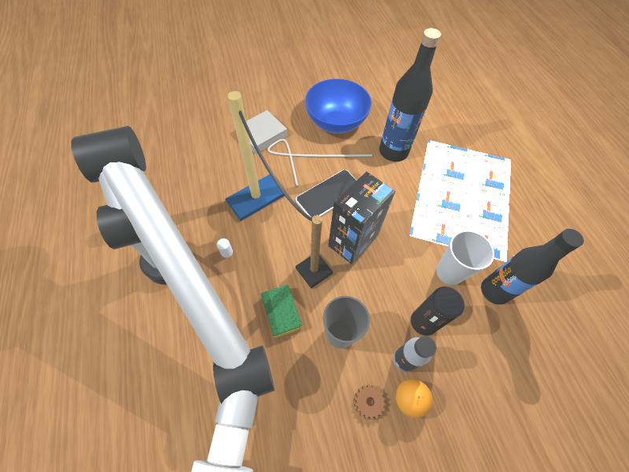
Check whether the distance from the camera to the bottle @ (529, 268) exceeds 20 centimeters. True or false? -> True.
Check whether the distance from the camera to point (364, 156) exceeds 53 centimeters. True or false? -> True.
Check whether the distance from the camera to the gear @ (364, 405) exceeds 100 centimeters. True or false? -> False.
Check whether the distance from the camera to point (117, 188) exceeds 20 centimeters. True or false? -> True.
